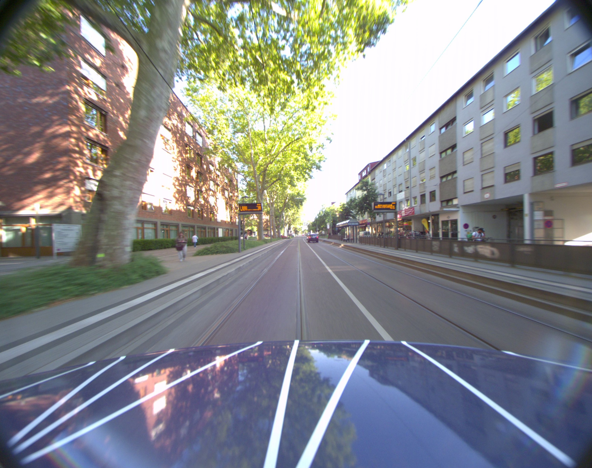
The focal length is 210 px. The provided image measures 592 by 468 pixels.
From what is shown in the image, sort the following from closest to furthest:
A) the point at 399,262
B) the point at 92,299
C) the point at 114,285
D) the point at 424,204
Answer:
the point at 92,299
the point at 114,285
the point at 399,262
the point at 424,204

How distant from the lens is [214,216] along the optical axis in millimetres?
40679

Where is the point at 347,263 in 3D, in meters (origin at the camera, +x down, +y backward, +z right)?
(1.50, -11.36, 2.75)

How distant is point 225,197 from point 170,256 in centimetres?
3285

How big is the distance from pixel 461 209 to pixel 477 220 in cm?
187

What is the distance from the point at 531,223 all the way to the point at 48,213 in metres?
34.4

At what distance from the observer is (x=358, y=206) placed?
3451 cm

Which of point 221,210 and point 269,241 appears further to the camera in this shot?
point 221,210

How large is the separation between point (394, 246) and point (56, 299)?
55.7 ft

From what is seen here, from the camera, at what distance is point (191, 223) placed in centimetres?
3165

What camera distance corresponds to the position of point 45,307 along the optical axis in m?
3.88

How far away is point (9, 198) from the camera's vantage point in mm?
14913

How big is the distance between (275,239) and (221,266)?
104 feet

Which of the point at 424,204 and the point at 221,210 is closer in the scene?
the point at 424,204

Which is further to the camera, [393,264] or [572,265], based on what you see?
[393,264]

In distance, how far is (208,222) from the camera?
37.9 metres

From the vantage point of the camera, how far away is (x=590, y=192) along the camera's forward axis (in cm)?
1416

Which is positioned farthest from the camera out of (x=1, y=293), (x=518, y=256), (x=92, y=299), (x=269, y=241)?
(x=269, y=241)

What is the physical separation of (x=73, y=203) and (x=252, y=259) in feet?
48.0

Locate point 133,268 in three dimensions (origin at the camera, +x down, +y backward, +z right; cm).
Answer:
(87, -573, -452)

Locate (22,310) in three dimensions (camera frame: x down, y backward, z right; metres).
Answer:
(1.26, -3.55, -4.69)

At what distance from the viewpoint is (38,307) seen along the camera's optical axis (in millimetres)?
3785

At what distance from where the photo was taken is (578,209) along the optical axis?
1468cm
